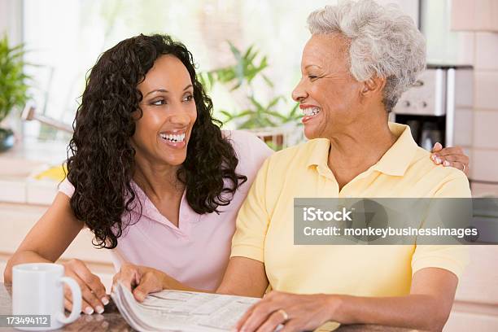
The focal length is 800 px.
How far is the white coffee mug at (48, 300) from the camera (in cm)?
132.5
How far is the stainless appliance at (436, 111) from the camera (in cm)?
288.3
